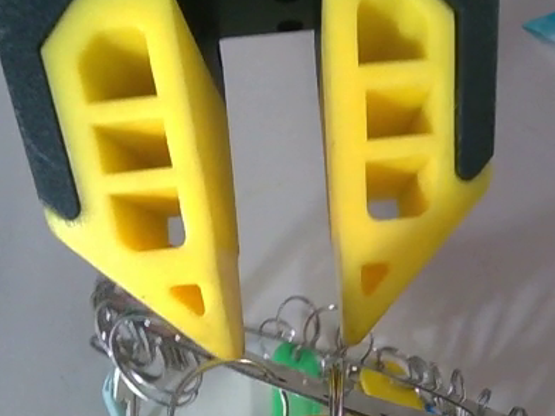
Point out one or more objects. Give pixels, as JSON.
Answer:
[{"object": "green key", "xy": [292, 364]}]

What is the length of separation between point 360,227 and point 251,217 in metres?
0.191

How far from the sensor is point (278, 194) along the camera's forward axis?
288mm

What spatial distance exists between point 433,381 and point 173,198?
0.176 meters

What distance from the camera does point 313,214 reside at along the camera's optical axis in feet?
0.929

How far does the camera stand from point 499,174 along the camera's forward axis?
31.9 centimetres

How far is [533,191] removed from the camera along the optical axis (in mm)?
314

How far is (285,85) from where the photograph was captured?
342 mm

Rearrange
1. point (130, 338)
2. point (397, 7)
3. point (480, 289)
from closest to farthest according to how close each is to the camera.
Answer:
point (397, 7) < point (130, 338) < point (480, 289)

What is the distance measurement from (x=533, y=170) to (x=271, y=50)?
0.179 meters

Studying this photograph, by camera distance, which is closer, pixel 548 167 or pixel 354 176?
pixel 354 176

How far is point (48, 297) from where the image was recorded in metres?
0.238

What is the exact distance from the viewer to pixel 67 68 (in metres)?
0.086

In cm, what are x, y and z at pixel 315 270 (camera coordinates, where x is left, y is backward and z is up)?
(-1.8, -26.2, -3.0)

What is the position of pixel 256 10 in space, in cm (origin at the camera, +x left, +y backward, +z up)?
(0.4, -12.9, 4.4)

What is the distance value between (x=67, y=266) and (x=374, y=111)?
7.67 inches

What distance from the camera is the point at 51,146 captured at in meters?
0.088

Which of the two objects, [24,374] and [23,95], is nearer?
[23,95]
